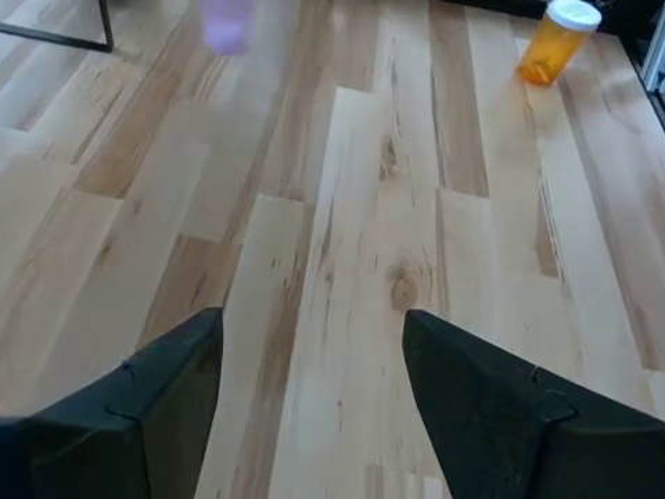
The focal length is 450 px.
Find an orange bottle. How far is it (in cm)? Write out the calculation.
Location: (545, 57)
Opposite edges: (536, 31), (575, 51)
Apparent size = √((575 − 536)² + (51 − 31)²) = 44 px
Actual size ≈ 4.0 cm
Depth = focal length × actual size / apparent size = 450 × 4.0 / 44 = 40.9 cm
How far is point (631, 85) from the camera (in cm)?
46.8
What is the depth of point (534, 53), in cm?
43.9
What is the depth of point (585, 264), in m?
0.33
